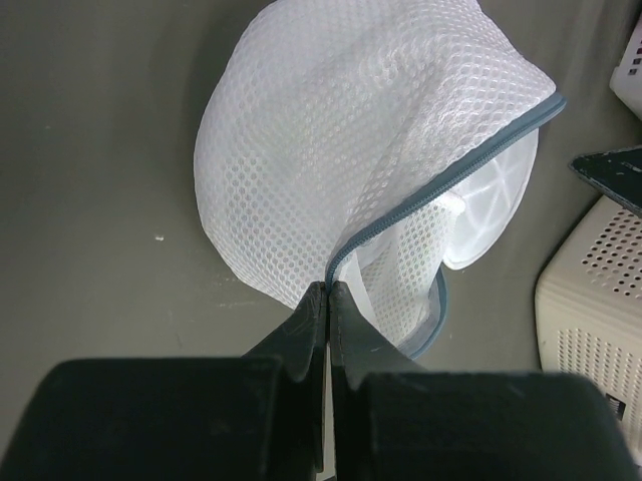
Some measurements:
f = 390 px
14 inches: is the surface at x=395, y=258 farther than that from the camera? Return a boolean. false
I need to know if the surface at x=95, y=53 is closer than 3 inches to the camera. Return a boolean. false
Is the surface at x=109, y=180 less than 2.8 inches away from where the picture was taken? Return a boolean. false
